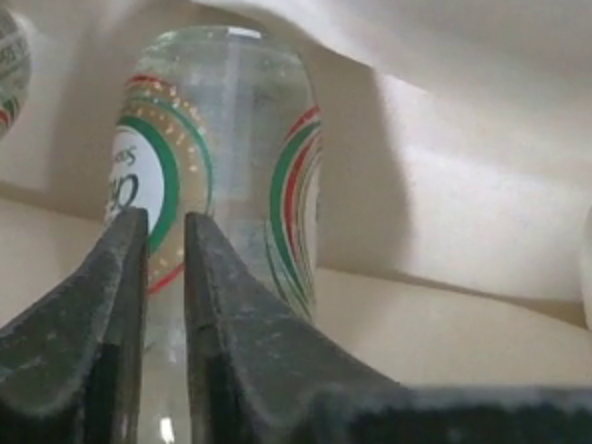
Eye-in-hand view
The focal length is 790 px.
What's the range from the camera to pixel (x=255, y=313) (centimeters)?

9.8 cm

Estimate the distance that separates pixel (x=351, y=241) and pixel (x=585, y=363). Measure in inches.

3.4 in

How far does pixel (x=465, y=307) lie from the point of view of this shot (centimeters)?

29.9 cm

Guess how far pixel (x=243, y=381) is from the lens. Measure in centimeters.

7.6 cm

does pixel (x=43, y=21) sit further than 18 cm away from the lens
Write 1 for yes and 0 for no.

1

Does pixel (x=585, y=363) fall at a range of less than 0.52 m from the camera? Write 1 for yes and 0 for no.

1

